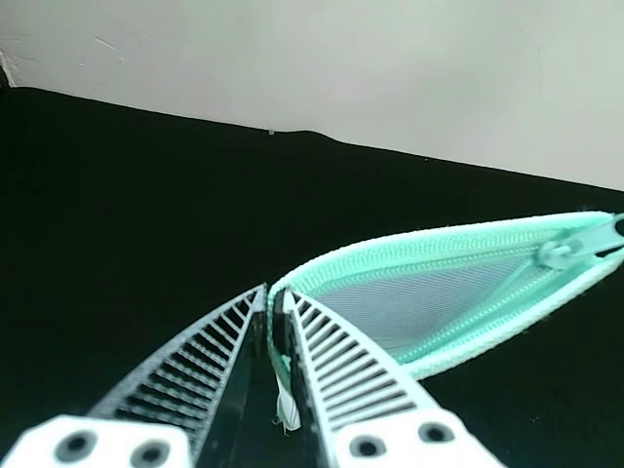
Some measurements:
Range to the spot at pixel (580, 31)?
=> It's about 0.365 meters away.
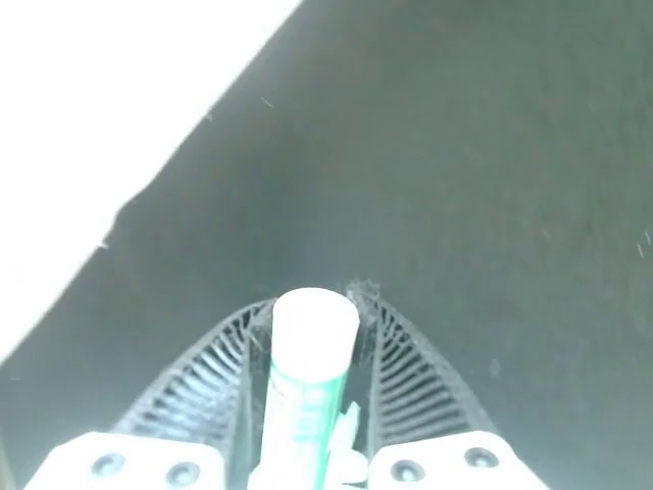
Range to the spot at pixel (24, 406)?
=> It's about 0.549 meters away.
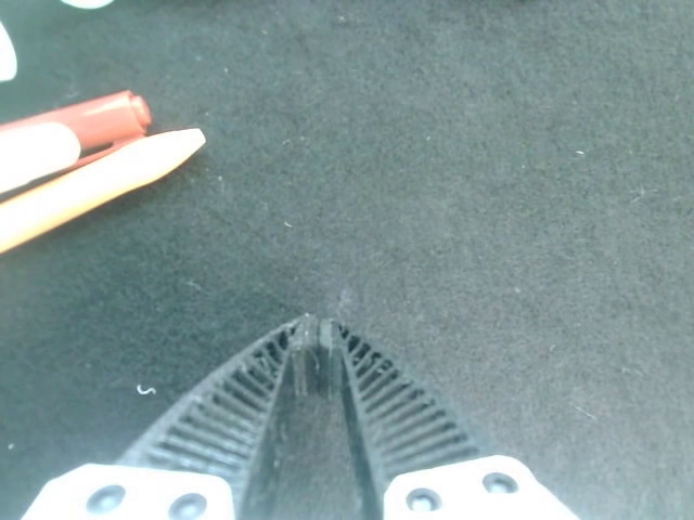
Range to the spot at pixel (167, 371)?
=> It's about 0.138 meters away.
